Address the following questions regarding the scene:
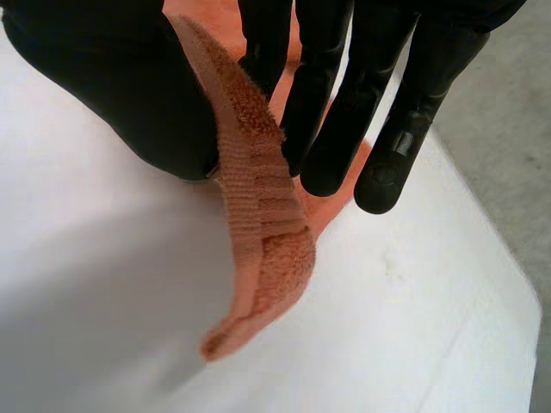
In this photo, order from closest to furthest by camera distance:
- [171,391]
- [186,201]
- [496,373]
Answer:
1. [171,391]
2. [186,201]
3. [496,373]

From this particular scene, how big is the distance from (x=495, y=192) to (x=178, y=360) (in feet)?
2.070

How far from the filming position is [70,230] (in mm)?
184

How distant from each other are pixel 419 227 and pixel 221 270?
0.993ft

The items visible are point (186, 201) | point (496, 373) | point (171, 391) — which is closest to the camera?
point (171, 391)

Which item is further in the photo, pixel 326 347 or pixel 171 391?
pixel 326 347

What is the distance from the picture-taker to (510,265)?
0.586 meters

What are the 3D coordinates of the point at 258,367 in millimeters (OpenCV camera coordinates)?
(-9, 103, 211)

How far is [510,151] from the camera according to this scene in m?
0.580

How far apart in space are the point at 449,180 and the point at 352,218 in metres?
0.336

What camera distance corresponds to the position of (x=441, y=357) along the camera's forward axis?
1.089 ft

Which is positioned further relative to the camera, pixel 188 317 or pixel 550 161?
pixel 550 161

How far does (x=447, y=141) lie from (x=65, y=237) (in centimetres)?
65.4

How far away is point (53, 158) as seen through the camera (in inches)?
7.70

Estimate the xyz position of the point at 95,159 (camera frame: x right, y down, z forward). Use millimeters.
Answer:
(-111, -28, 211)

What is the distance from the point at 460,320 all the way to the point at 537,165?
347mm

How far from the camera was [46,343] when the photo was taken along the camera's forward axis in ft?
0.510

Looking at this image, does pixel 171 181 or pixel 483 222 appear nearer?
pixel 171 181

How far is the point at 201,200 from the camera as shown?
0.806 ft

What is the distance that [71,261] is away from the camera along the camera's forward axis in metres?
0.177

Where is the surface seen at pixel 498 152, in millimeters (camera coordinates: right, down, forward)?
(398, -90, 592)

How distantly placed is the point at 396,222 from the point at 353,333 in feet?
0.564

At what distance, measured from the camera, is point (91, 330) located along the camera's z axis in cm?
16.8
